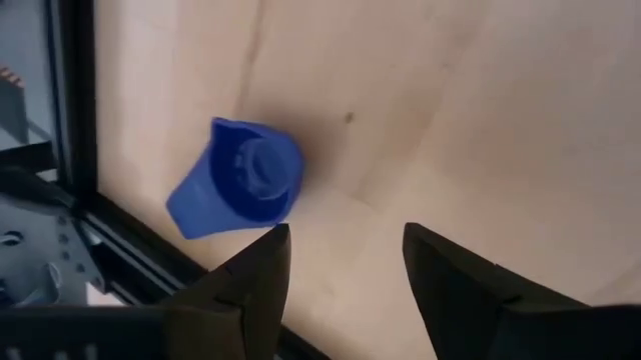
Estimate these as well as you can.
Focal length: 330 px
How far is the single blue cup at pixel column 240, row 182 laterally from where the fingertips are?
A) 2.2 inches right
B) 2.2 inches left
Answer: B)
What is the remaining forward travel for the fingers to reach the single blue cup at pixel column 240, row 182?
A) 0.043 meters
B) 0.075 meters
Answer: B)
